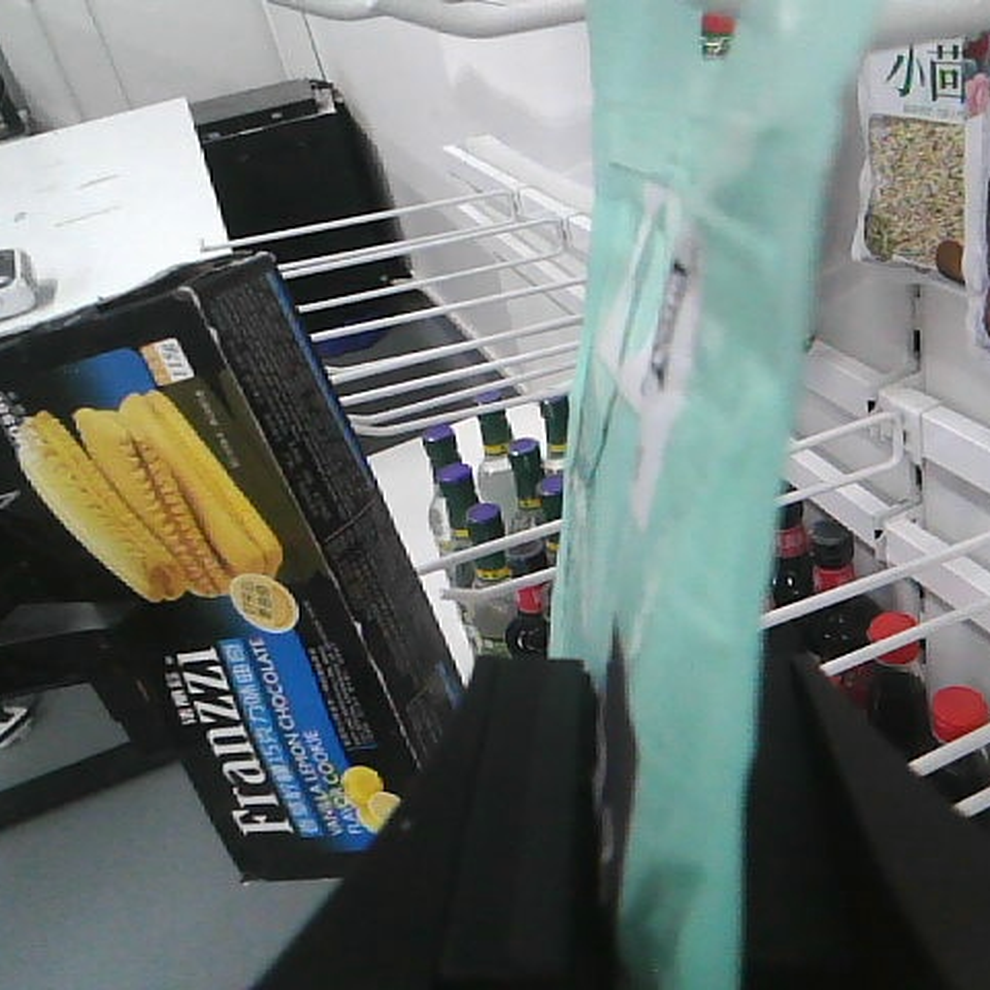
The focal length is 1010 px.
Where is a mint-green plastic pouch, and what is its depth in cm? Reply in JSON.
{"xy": [712, 145], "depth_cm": 8.7}
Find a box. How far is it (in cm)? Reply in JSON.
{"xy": [176, 469], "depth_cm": 27.4}
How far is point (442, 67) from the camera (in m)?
1.356
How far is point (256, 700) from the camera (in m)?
0.307
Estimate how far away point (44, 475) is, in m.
0.285
